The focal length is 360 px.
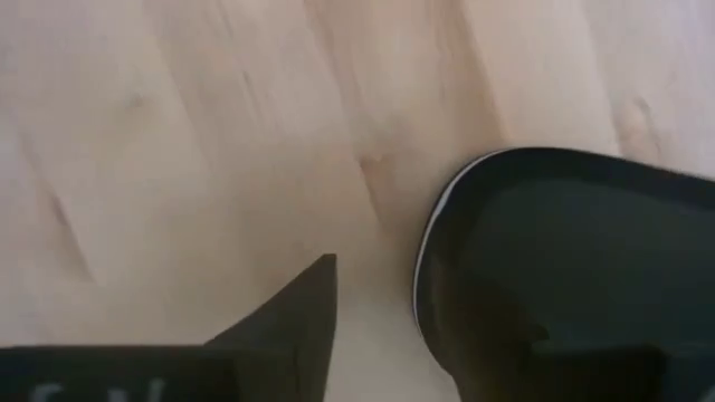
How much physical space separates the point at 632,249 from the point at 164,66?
0.526ft

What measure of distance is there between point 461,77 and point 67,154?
4.84 inches

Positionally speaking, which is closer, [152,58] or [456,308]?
[456,308]

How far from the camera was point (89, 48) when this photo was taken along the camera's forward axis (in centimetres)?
10.4

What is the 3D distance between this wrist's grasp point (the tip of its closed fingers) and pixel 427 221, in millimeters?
18

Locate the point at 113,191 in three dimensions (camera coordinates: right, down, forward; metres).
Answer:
(-0.073, -0.003, 0.108)

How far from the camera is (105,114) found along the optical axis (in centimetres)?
10.6

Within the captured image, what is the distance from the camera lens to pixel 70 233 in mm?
107

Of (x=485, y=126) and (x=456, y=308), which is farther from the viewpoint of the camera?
(x=485, y=126)

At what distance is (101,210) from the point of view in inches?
4.23

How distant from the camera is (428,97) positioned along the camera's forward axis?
11.7 centimetres

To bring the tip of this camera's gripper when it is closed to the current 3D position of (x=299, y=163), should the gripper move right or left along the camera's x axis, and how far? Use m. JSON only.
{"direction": "left", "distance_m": 0.028}

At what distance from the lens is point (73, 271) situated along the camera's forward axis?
0.108m

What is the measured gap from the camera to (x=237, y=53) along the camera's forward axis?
4.28 inches

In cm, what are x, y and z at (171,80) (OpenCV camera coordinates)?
(-5.5, -3.6, 10.7)

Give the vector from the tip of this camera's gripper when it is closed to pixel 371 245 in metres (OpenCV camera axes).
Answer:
(-0.005, -0.005, 0.007)

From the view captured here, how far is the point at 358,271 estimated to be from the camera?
117 millimetres

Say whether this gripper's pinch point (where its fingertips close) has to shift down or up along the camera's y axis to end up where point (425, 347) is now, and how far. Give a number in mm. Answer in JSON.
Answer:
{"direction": "down", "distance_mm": 29}

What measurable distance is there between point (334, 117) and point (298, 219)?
0.111ft

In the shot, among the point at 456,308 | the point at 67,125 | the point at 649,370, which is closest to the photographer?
the point at 649,370

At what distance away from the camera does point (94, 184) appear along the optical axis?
0.351ft

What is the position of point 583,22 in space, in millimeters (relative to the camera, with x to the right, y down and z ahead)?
(77, -61, 121)

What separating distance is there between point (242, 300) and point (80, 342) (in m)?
0.050

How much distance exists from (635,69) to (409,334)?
0.120 metres

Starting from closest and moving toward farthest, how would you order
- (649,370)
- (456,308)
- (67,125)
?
(649,370) < (456,308) < (67,125)

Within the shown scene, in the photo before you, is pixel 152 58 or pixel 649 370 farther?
pixel 152 58
